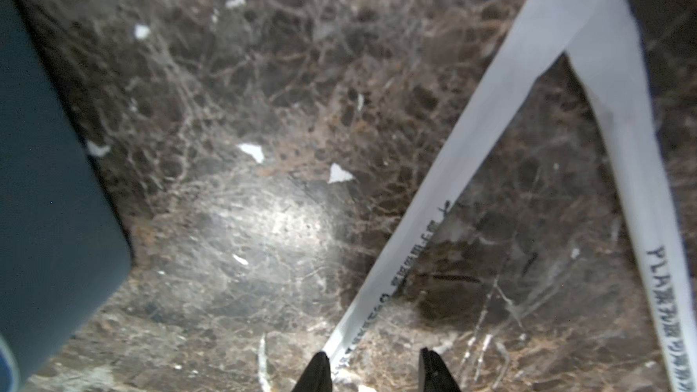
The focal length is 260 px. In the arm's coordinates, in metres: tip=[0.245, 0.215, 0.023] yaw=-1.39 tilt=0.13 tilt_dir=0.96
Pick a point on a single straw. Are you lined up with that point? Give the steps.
Single straw: at (447, 192)
Spot straight below the gripper: (377, 329)
Error right in the image ≈ 0.022 m
Error up in the image ≈ 0.057 m
Image right, in the arm's axes = (cos(yaw), sin(yaw)) = (cos(-1.39), sin(-1.39)) = (0.180, -0.984)
Image up, in the arm's axes = (-sin(yaw), cos(yaw)) = (0.984, 0.180)
Move = error right * image right + error up * image up = 0.022 * (0.180, -0.984) + 0.057 * (0.984, 0.180) = (0.060, -0.011) m
Target = tip + move = (0.245, 0.215) + (0.060, -0.011) = (0.305, 0.204) m
Length of the move = sqrt(0.060^2 + (-0.011)^2) = 0.061 m
Lined up (within 0.02 m)? 0.061 >= 0.02, so no
